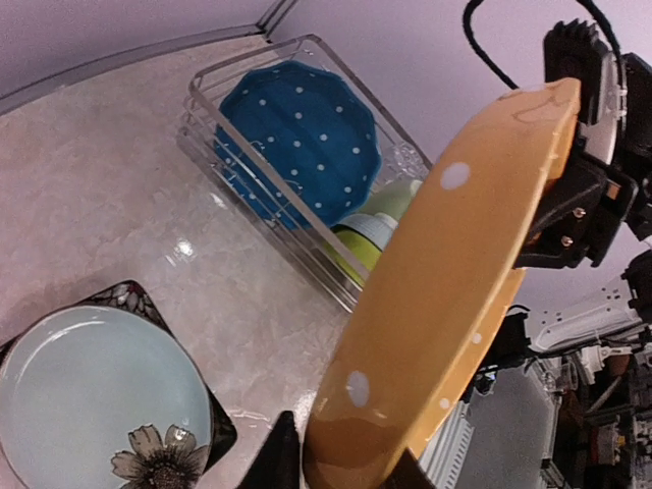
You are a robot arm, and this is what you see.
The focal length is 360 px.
Where in the image do you see a plate, and how far from the camera (in millimeters)?
(448, 295), 62 mm
What's the depth to point (274, 83)?
361 mm
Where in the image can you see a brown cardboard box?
No brown cardboard box in view, so I can't say.
From where this photo was taken, how far away is point (586, 322)?
456 mm
